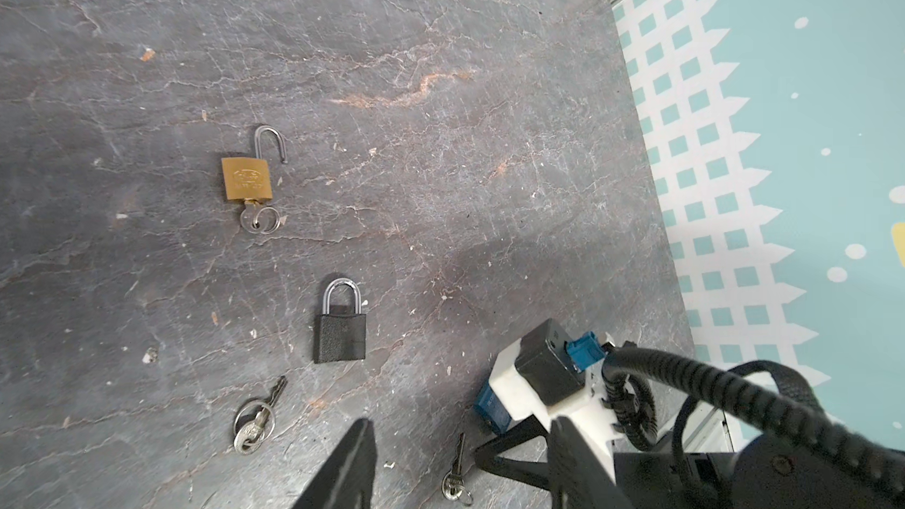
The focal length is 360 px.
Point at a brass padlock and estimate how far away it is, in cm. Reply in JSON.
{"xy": [246, 171], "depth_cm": 21.8}
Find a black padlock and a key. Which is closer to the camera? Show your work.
Black padlock: at (339, 328), depth ≈ 23.3 cm
Key: at (250, 436), depth ≈ 19.7 cm
Comparison: 19.7 < 23.3
Closer to the camera: key
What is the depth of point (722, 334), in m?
0.637
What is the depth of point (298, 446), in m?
0.214
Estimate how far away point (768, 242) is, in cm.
58.7
